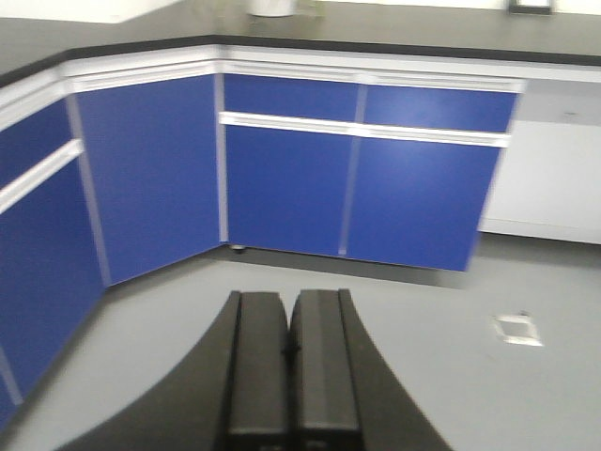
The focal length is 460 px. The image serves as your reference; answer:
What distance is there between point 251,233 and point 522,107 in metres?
0.956

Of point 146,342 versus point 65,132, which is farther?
point 146,342

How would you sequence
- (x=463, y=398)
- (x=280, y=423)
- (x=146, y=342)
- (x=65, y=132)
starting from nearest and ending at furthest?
(x=280, y=423)
(x=65, y=132)
(x=463, y=398)
(x=146, y=342)

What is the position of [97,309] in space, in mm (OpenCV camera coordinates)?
(-546, 300, 1337)

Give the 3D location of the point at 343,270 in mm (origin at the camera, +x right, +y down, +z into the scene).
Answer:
(186, 219, 1549)

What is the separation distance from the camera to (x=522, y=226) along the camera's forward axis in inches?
67.26

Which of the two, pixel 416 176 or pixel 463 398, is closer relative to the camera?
pixel 463 398

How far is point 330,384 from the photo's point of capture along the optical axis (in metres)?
0.085

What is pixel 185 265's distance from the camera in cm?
154.0

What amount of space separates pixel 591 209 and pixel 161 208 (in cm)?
145.6

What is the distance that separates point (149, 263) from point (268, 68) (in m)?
0.664

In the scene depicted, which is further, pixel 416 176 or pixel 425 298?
pixel 425 298

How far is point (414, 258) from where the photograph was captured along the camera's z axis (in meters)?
1.437

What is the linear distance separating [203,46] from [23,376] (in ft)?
2.805

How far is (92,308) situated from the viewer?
1.263 m

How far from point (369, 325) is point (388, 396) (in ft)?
4.272

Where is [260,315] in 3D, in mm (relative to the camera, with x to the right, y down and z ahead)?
(-6, 26, 110)

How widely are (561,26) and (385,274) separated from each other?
3.005ft

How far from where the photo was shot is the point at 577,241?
1.740m

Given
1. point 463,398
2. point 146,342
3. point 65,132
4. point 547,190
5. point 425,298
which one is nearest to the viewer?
point 65,132

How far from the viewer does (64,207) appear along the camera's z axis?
1.081 meters

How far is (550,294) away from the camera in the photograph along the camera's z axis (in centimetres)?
148.4

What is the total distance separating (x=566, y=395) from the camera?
44.96 inches
